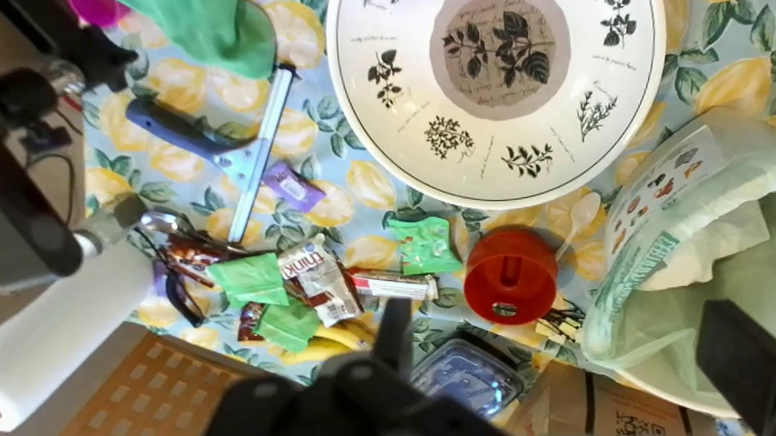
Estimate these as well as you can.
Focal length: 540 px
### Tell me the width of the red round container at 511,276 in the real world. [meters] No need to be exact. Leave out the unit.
0.12

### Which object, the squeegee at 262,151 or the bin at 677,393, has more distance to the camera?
squeegee

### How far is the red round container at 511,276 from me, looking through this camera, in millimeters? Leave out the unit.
762

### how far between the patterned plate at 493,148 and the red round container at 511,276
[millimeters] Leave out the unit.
200

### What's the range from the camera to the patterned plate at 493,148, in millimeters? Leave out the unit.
643

